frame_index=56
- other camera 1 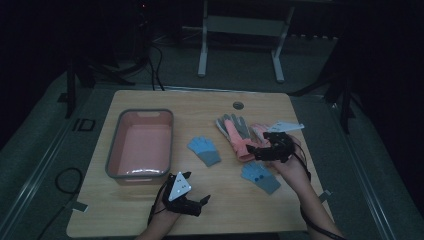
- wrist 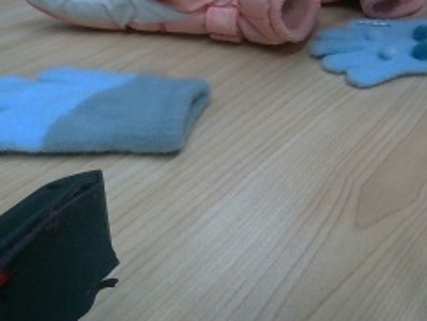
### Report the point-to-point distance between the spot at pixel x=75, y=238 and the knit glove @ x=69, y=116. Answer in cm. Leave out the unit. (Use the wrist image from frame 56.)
13.9

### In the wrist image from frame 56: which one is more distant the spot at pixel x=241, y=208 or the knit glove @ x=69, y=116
knit glove @ x=69, y=116

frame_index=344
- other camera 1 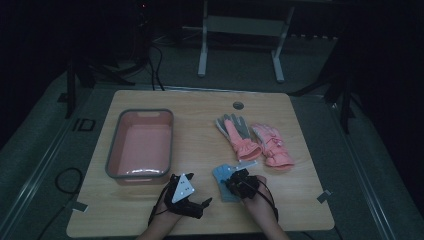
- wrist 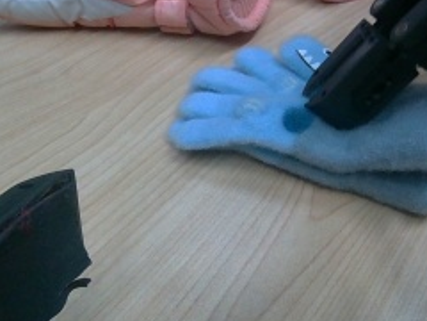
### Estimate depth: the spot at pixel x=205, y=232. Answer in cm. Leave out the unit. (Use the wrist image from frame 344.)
15.1

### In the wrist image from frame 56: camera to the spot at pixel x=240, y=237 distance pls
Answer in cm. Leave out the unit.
15.2

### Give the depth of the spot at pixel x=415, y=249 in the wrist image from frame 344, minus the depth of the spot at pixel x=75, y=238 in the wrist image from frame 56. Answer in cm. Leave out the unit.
6.2

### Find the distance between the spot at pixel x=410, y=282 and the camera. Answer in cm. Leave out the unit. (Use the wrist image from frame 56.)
13.0

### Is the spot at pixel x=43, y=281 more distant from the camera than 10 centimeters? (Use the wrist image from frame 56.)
no

